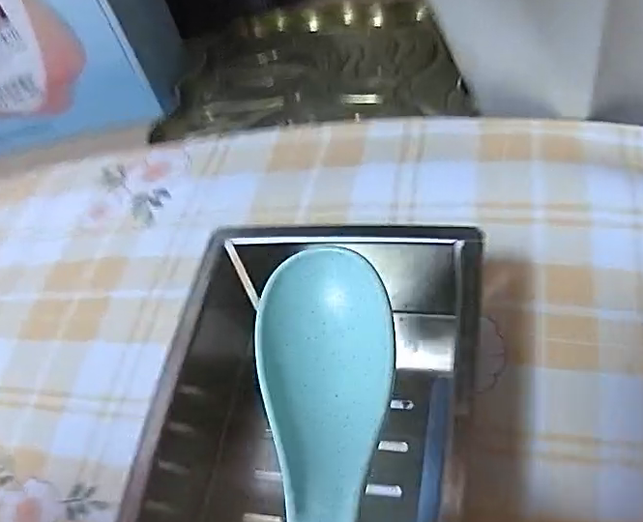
The photo places the point at [249, 362] at a depth of 22.6 centimeters.
The distance from the point at [329, 443] to the point at [596, 425] is 10.5 centimeters.
In camera coordinates, the point at [429, 477] has a depth of 17.9 centimeters.
The scene depth at the point at [271, 134] is 32.5 centimeters.
The point at [581, 363] is farther from the camera than the point at [329, 443] by 6.8 centimeters.
The actual distance between the point at [429, 477] and the point at [249, 362] is close to 8.3 centimeters.
